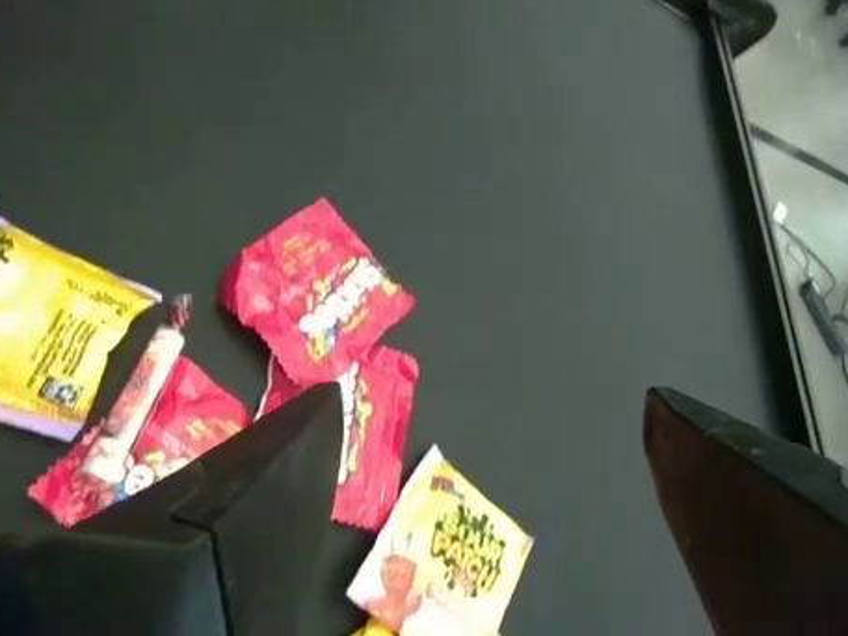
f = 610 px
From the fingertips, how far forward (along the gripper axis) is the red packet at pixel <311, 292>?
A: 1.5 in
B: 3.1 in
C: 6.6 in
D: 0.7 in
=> C: 6.6 in
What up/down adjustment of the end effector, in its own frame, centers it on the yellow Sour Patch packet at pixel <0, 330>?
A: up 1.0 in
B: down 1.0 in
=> B: down 1.0 in
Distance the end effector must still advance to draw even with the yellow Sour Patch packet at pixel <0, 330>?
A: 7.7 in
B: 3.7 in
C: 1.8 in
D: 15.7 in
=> B: 3.7 in
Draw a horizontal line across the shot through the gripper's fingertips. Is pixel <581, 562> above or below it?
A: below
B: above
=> A: below
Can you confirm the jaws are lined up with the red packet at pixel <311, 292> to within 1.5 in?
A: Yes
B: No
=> B: No
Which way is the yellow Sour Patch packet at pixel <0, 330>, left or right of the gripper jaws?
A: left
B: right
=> A: left
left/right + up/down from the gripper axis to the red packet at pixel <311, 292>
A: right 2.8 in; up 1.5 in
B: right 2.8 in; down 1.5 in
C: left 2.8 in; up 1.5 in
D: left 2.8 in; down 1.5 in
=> D: left 2.8 in; down 1.5 in
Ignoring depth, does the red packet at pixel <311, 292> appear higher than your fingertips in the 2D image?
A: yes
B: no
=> A: yes
